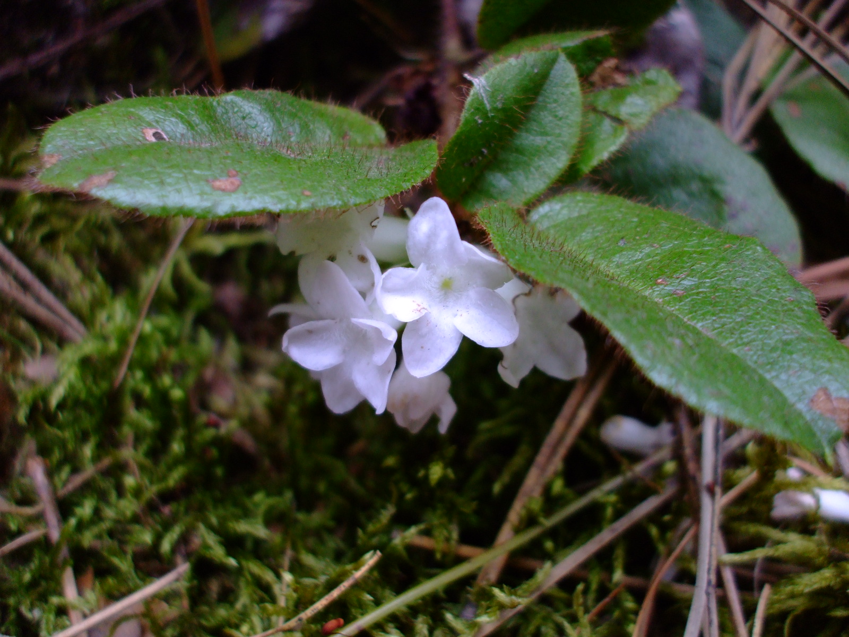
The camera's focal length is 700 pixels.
The flower cluster near (414, 307) width? Give it in mm.
Answer: roughly 28 mm
Jaw opening for the tubular flower near (445, 294)? Give it in mm.
Answer: roughly 14 mm
Please estimate the real-world length of the hairy leaf near (230, 155), taking its longest visible dimension. Give it in mm.
Answer: roughly 34 mm
